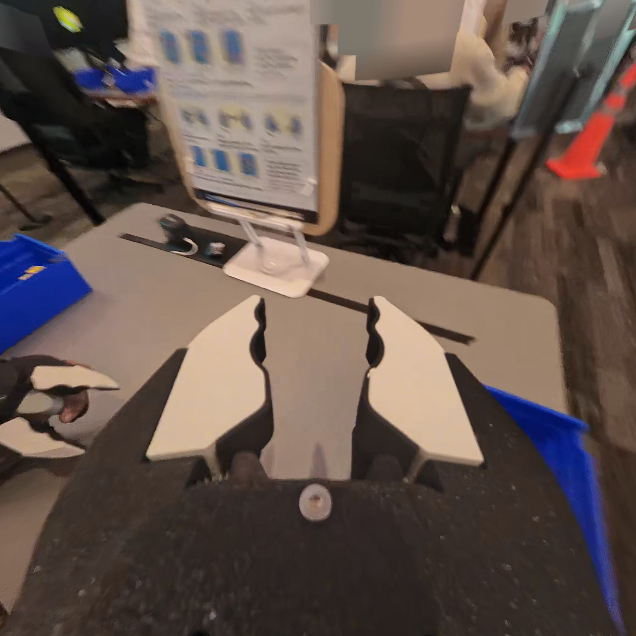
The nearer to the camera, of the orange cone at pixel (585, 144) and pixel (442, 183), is pixel (442, 183).
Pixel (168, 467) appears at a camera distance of 58 millimeters.
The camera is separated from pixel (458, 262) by 1742 millimeters.
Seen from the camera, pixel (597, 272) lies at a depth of 1615 millimeters.
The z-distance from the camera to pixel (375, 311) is 119 millimeters.
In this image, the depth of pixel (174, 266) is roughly 686 millimeters.
